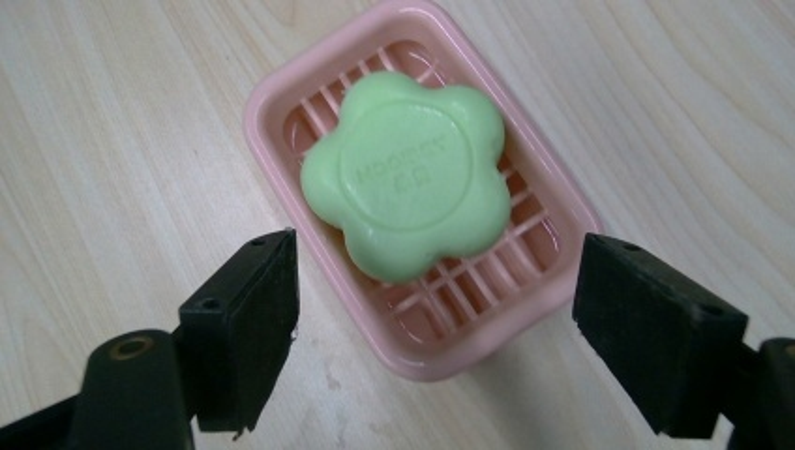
the green flower-shaped soap at <409, 175> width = 0.058 m
distance from camera to the pink slatted soap dish at <552, 254> = 0.145 m
depth of the green flower-shaped soap at <409, 175> = 0.118 m
